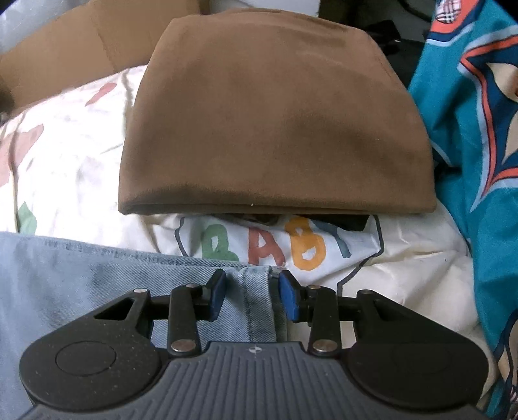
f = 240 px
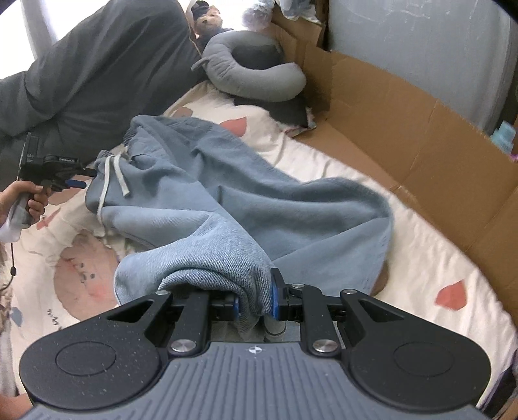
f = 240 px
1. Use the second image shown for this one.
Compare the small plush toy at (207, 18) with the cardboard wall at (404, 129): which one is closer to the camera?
the cardboard wall
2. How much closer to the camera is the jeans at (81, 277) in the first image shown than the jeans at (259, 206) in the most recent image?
24.0 cm
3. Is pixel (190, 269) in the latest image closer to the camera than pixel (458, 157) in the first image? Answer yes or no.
yes
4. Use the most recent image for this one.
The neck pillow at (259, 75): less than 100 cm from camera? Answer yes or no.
yes
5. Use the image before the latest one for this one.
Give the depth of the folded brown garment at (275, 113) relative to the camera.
around 17.3 cm
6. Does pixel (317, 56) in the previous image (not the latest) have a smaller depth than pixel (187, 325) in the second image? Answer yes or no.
no
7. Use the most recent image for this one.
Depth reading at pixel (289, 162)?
around 50.9 cm
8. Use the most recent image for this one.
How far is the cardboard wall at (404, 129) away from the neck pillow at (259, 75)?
around 37.6 cm
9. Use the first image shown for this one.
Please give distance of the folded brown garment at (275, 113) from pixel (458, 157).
around 21.8 cm
